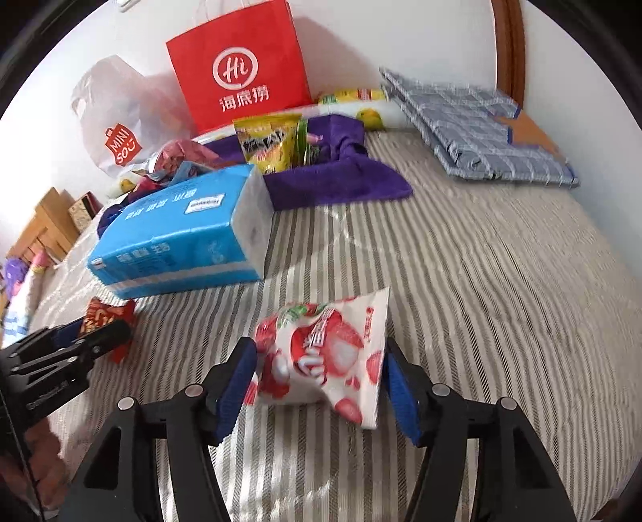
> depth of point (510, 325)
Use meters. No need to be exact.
Approx. 0.12 meters
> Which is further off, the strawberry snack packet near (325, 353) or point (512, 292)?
Point (512, 292)
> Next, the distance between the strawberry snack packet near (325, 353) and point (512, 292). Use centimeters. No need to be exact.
Approx. 13 centimeters
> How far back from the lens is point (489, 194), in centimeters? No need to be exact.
Approx. 20 centimeters
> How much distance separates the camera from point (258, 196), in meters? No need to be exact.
Approx. 0.18 meters
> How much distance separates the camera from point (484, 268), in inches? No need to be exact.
Approx. 6 inches
